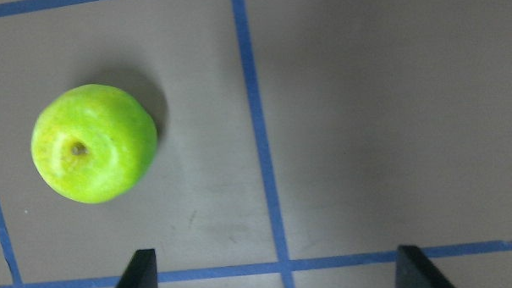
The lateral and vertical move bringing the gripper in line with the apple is 4.3 inches to the left and 1.1 inches up.
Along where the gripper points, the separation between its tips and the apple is 3.8 inches.
